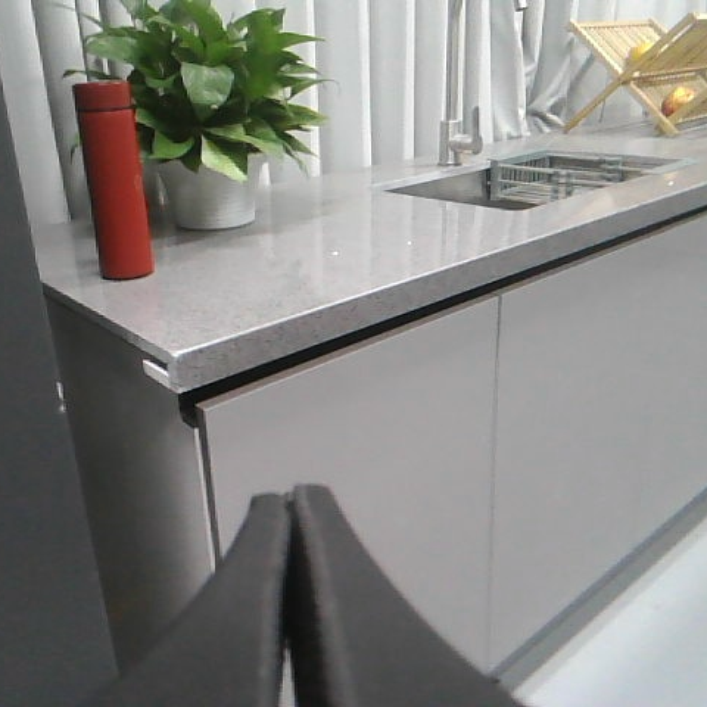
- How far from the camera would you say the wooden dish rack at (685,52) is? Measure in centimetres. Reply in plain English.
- The wooden dish rack at (685,52) is at a depth of 195.6 centimetres.
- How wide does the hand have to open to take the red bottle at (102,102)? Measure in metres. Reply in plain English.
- To fit around the red bottle at (102,102), the fingers should spread 0.063 metres.
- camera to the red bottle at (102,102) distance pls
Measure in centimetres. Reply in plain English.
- In this image, the depth of the red bottle at (102,102) is roughly 80.4 centimetres.
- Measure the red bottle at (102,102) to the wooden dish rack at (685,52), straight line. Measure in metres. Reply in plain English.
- As the crow flies, the red bottle at (102,102) to the wooden dish rack at (685,52) is 1.785 metres.
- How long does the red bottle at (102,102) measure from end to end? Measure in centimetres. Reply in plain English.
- The longest side of the red bottle at (102,102) is approximately 22.5 centimetres.
